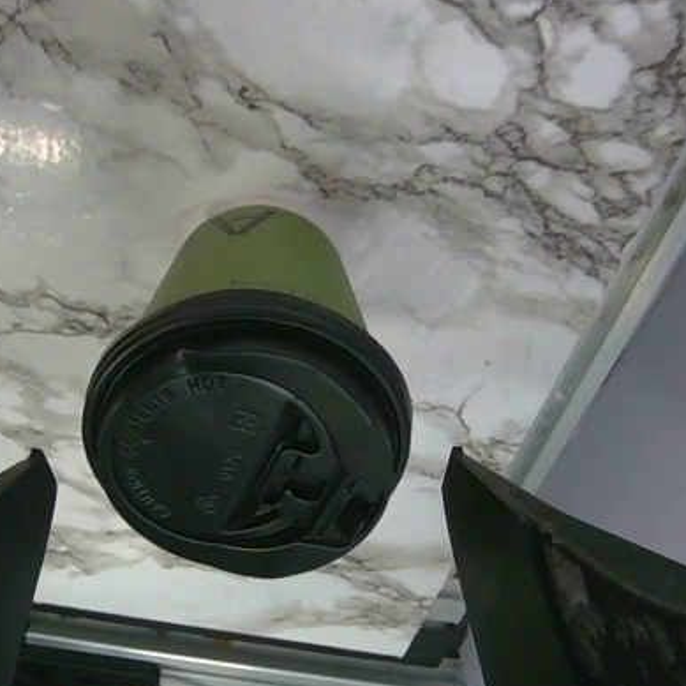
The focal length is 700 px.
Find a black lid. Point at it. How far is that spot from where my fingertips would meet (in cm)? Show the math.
Where the fingertips would meet: at (246, 469), depth ≈ 14.9 cm
Black lid: at (247, 417), depth ≈ 17.5 cm
Forward = object depth - fingertip depth = 17.5 - 14.9 = 2.6 cm
Right of the fingertips ≈ -0.1 cm
Down from the fingertips ≈ -1.0 cm
Total distance = sqrt(forward^2 + right^2 + down^2) = sqrt(2.6^2 + (-0.1)^2 + (-1.0)^2) = 2.8 cm
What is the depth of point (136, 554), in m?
0.38
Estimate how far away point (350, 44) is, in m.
0.23
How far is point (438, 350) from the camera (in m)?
0.30
